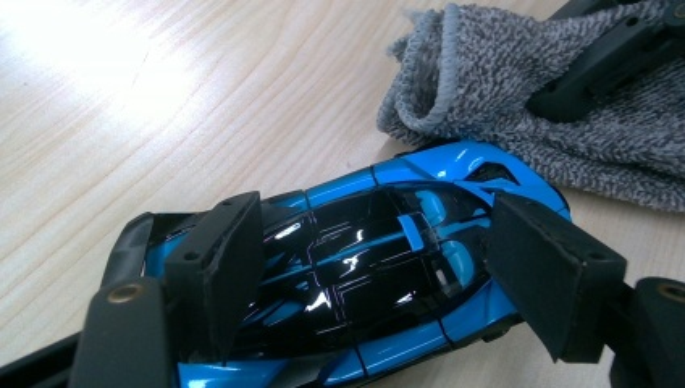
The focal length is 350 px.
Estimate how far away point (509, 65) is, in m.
0.117
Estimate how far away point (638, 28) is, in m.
0.107
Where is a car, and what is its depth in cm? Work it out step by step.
Pixel: (382, 295)
Edges: (337, 180), (398, 368)
Span in the image = √((398 − 337)² + (368 − 180)²) = 198 px
Actual span ≈ 5.2 cm
Distance from the camera = focal length × actual span / span in the image = 350 × 5.2 / 198 = 9.2 cm
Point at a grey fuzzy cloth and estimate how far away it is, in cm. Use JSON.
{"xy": [479, 55], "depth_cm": 11.5}
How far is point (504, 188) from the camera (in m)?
0.105
